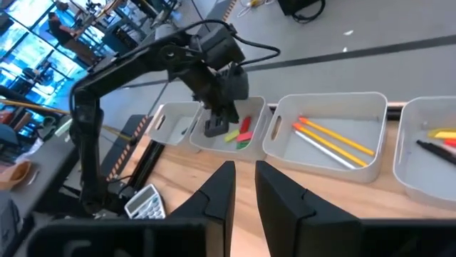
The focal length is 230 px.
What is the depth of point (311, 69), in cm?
174.9
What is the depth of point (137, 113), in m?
3.218
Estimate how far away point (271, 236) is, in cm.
8.2
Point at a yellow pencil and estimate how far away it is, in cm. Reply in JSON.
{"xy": [303, 120], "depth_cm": 51.9}
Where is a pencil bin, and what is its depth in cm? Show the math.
Location: (425, 172)
Opposite edges: (424, 97), (424, 203)
Apparent size = 203 - 97 = 106 px
Physical size: about 15.0 cm
Depth = focal length * physical size / apparent size = 230 * 15.0 / 106 = 32.5 cm
